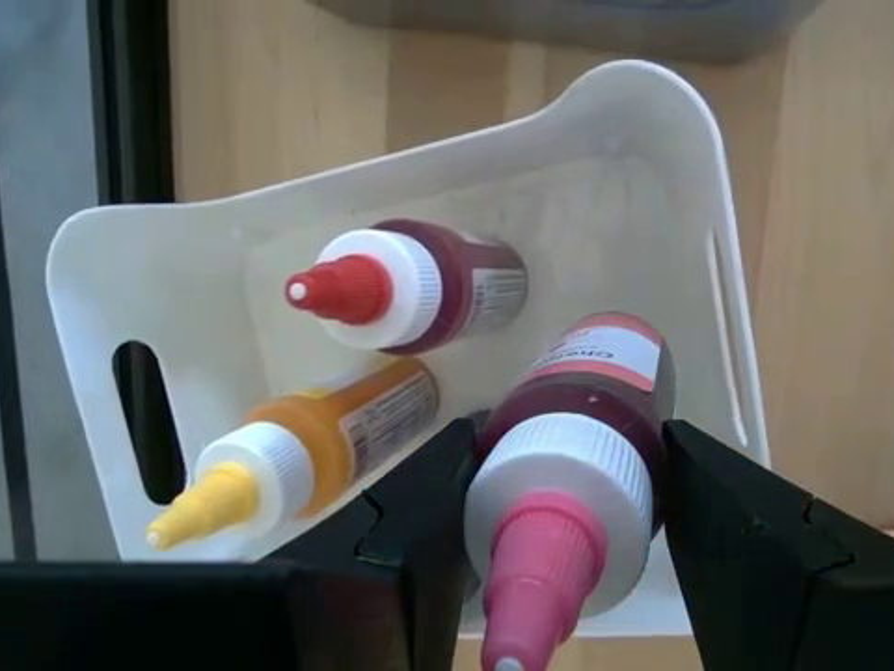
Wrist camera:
fingers to the white tub @ (112, 261) forward along the approach axis: 3.4 inches
Own-frame vertical TCP shift toward the yellow-capped bottle @ (297, 457): down
gripper-closest of the small pink-capped bottle @ (570, 474) and the red-capped bottle @ (405, 289): the small pink-capped bottle
